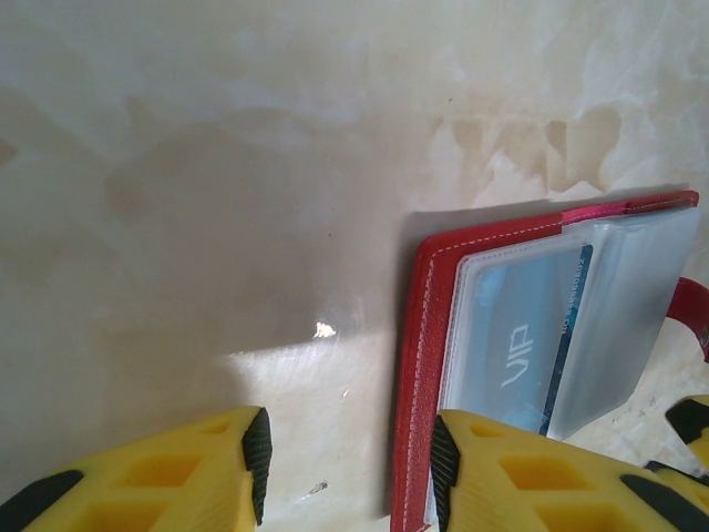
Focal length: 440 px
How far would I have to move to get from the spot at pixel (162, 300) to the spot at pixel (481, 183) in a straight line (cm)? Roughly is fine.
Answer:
8
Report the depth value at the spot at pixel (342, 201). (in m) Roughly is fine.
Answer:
0.09
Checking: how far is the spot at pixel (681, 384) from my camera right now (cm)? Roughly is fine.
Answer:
29
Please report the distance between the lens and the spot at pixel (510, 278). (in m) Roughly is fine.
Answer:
0.12
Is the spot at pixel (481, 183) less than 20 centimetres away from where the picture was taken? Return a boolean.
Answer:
True
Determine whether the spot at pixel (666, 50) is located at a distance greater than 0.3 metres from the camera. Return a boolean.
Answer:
False
